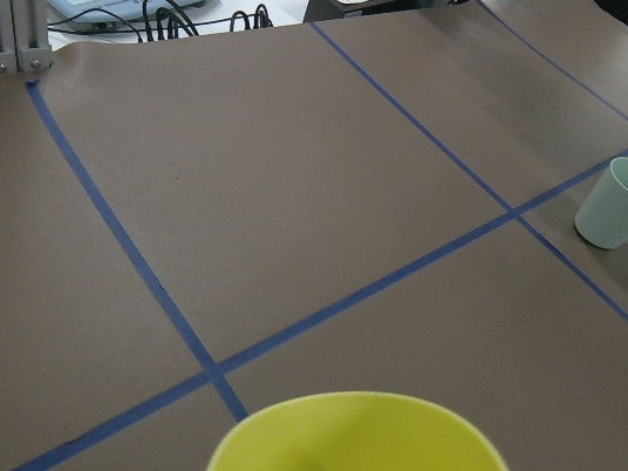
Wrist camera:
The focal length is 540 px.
- nearer of the spot at (388, 301) and the spot at (292, 89): the spot at (388, 301)
- nearer of the spot at (383, 391) and the spot at (305, 458): the spot at (305, 458)
- nearer of the spot at (509, 144) and the spot at (301, 175): the spot at (301, 175)
- the spot at (155, 260) observed depth: 442 millimetres
- the spot at (301, 175) distance from the spot at (509, 144): 316 millimetres
- the spot at (155, 260) → the spot at (292, 89) length: 308 millimetres
- est. distance the spot at (383, 391) to the spot at (305, 458): 261 millimetres
